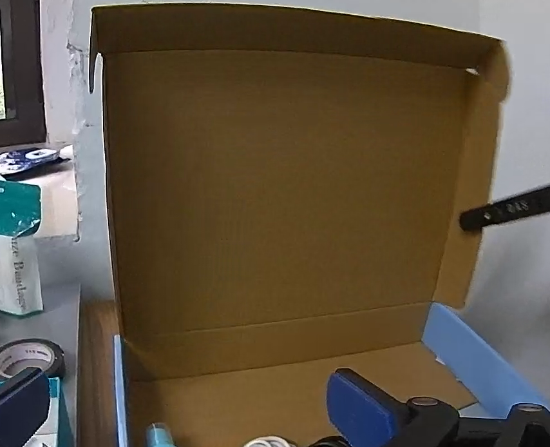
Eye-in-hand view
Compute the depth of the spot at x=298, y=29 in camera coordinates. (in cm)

32.9 cm

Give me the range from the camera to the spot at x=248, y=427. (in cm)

37.9 cm

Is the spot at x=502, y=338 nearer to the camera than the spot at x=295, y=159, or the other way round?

the spot at x=295, y=159

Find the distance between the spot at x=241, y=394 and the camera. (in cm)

41.9 cm

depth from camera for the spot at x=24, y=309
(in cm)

44.6 cm

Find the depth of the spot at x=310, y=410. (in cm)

40.5 cm

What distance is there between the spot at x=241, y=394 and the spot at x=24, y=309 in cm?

24.2 cm

